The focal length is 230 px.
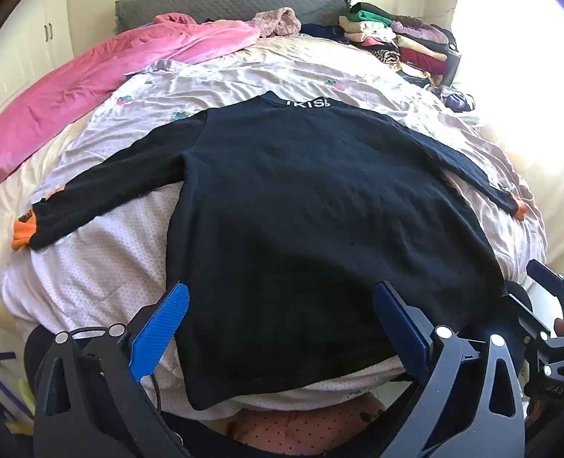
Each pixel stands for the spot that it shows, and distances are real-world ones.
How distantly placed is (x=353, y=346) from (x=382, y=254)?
0.099m

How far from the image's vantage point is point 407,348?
6.9 centimetres

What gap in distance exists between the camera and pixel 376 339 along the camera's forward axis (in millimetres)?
192

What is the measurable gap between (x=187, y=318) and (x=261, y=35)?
1.661m

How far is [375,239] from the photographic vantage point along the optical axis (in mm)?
229

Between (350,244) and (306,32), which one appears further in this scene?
(306,32)

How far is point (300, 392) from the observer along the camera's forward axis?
0.194 meters

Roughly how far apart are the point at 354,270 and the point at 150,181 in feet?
0.832

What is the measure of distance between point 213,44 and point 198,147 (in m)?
0.803

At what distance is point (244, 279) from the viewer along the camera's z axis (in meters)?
0.195

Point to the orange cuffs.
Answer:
(22,234)

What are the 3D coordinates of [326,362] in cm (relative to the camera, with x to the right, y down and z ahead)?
(4.3, 12.8, 18.7)

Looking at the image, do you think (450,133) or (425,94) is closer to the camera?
(450,133)

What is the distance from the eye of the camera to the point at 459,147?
0.403m

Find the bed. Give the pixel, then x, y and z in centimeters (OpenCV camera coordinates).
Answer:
[107, 266], at (-18.6, 4.2, 18.6)

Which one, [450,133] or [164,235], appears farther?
[450,133]

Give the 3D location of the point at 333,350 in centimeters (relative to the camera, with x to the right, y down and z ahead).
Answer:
(4.9, 11.4, 18.7)

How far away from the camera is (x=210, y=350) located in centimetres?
16.8

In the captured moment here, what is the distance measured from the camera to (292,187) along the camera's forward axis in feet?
0.831
